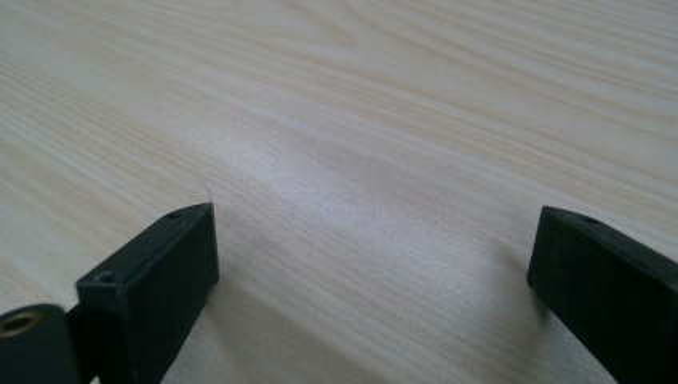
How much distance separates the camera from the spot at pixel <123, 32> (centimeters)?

14.6 centimeters.

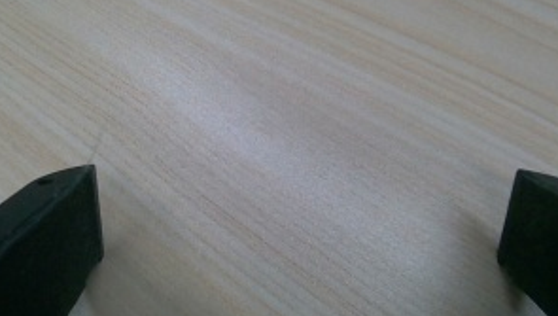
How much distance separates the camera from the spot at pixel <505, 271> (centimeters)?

9.7 centimeters.

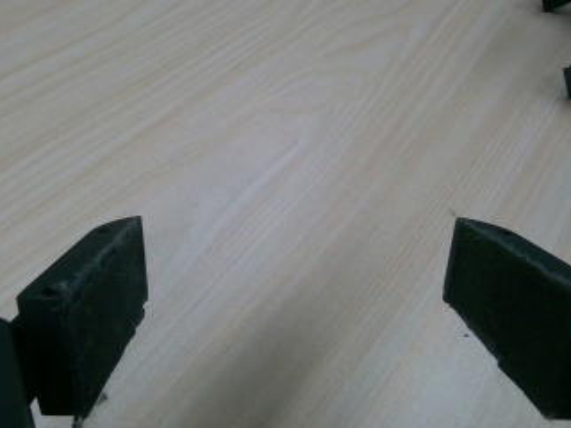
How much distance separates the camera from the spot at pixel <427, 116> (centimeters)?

21.6 centimeters.

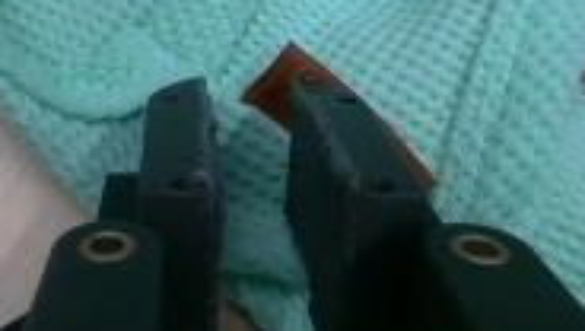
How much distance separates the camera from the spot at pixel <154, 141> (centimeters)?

7.9 centimeters.

